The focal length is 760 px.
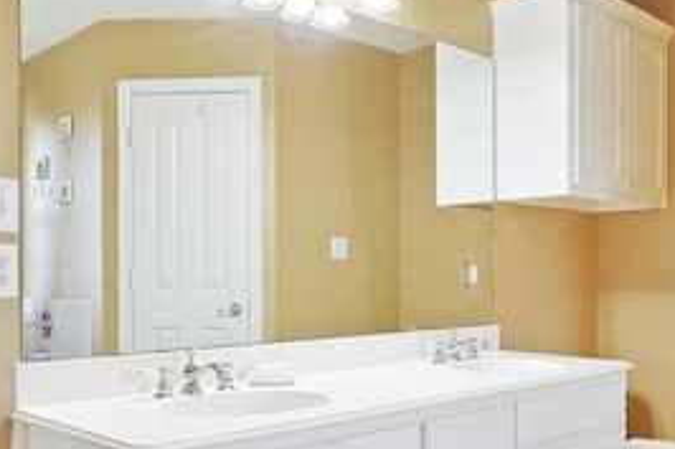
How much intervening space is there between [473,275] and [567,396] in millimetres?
781

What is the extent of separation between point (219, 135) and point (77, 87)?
18.4 inches

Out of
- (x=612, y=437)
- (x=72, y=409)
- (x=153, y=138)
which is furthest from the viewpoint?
(x=612, y=437)

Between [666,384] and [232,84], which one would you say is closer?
[232,84]

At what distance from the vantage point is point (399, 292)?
2771mm

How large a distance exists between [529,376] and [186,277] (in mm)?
1105

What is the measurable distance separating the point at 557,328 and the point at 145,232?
2.19 meters

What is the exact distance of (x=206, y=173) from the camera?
222 cm

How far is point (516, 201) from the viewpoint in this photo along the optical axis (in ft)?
10.5

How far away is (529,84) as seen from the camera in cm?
314

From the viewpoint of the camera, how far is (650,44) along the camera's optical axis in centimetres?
356

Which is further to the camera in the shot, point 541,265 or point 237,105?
point 541,265

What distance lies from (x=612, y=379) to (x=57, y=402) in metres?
1.86

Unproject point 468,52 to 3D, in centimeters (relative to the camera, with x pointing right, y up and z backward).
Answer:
(50, 68, -315)

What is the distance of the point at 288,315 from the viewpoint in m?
2.37

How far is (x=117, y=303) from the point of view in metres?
1.96

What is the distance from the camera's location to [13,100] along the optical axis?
174cm

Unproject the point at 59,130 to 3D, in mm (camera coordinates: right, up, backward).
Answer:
(-706, 235, -1870)

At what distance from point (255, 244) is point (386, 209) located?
625 mm

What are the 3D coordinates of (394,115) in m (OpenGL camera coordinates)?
(0.19, 0.39, -2.83)

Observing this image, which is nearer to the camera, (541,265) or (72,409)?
(72,409)

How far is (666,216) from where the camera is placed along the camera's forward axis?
12.2ft

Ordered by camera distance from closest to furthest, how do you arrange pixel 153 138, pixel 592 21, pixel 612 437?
1. pixel 153 138
2. pixel 612 437
3. pixel 592 21
